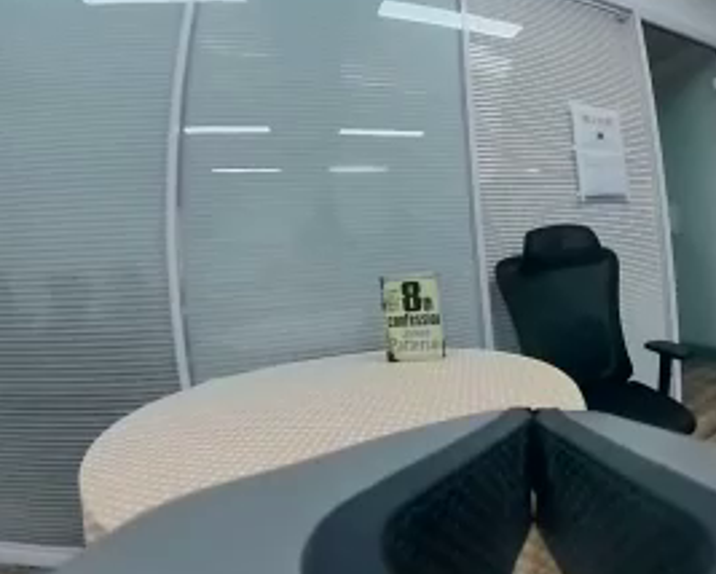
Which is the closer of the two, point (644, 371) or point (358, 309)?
point (358, 309)

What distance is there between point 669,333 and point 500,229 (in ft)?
3.76

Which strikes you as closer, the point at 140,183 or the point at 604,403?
the point at 604,403

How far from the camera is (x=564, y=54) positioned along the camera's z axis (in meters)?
1.53

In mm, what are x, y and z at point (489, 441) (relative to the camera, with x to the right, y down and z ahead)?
(30, 39, 97)

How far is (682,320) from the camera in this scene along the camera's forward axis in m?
2.18

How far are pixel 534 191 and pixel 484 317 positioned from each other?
57.9 cm

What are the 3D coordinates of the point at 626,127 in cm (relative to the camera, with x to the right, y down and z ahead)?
(129.0, -78.8, 159.2)

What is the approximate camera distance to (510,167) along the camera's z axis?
5.011 ft

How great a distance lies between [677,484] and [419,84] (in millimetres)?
1638

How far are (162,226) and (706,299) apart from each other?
3.01 metres

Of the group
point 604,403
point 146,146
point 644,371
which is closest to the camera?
point 604,403

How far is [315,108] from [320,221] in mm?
406

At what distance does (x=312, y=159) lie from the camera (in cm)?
143.4

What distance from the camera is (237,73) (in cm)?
138.3

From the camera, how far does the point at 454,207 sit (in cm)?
150.9

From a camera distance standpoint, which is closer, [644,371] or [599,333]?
[599,333]

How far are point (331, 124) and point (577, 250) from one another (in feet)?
3.43

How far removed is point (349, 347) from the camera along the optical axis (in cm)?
148.2

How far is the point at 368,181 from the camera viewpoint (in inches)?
57.58

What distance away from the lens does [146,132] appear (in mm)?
1354

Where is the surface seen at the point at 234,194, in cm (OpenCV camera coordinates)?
(-42.3, -29.7, 140.9)

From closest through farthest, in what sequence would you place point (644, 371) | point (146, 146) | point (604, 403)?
point (604, 403) → point (146, 146) → point (644, 371)
